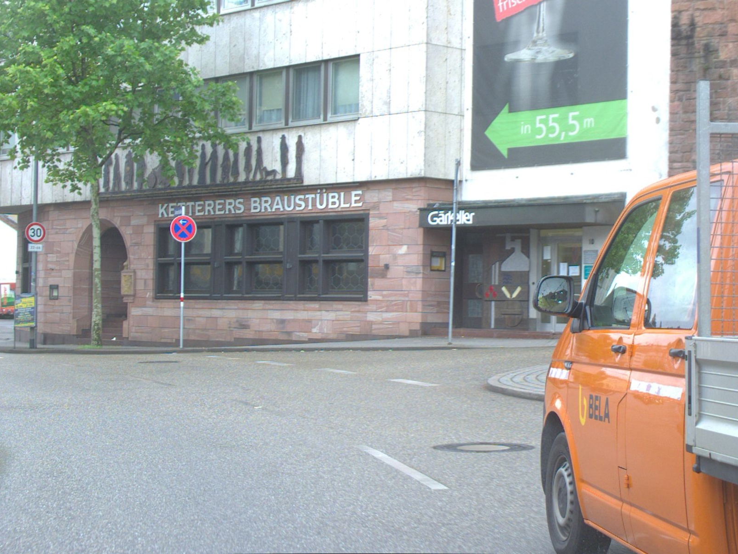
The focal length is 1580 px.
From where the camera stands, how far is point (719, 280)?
5.80 metres

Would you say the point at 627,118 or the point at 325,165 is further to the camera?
the point at 325,165

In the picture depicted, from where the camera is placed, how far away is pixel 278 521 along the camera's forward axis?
394 inches

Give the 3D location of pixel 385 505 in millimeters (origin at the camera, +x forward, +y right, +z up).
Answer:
(10701, 110, -1533)

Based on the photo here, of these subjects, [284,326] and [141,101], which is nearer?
[141,101]

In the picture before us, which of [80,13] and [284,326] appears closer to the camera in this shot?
[80,13]

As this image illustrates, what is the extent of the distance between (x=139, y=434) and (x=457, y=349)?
16.7m

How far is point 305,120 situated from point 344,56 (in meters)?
2.18

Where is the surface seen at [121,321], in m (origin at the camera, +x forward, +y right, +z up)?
(50.07, -7.86, -1.39)

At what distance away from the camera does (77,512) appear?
34.4 feet

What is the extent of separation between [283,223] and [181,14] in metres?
6.26

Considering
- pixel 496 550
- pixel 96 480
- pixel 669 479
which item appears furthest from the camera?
pixel 96 480

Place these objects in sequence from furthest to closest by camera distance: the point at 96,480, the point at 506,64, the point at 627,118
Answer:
the point at 506,64, the point at 627,118, the point at 96,480

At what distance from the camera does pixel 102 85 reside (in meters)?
38.1

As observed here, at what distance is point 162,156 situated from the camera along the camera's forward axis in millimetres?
39792

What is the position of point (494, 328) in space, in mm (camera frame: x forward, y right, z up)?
(38196, 3024, -1236)

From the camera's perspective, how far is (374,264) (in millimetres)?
39835

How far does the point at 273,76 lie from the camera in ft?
140

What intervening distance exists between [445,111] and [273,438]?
76.2ft

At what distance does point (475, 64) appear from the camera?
3826 cm

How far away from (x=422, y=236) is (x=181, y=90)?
7020 mm

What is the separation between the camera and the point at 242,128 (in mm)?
44072

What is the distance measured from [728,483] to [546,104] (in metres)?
31.6
